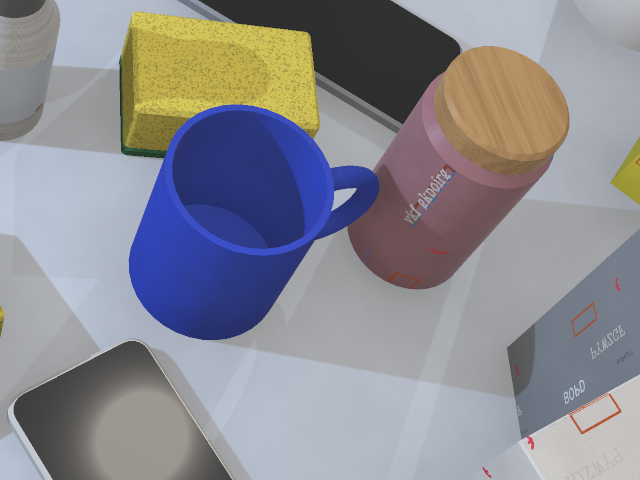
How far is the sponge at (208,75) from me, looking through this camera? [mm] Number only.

562

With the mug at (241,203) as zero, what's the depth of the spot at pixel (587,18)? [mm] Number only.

153

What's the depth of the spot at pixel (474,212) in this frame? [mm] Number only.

517

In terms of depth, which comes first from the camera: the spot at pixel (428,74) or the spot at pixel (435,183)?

spot at pixel (435,183)

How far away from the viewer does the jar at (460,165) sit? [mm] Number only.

496

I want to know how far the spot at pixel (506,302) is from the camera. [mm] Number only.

602

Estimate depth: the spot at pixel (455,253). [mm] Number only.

552

